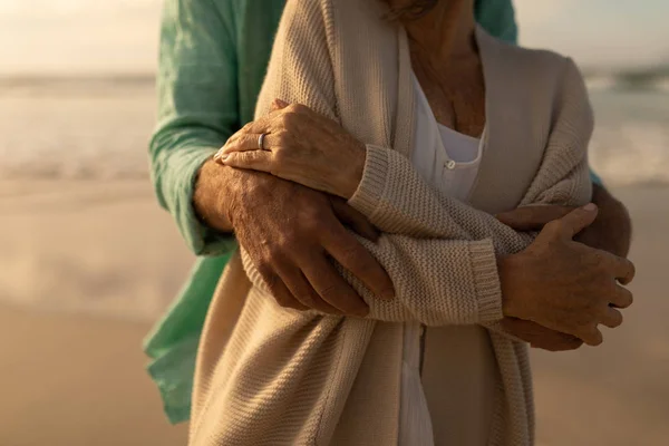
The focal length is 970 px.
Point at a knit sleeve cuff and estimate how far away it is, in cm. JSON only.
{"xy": [486, 280], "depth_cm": 109.5}
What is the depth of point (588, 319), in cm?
113.9
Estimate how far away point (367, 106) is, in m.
1.16
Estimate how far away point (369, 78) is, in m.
1.17
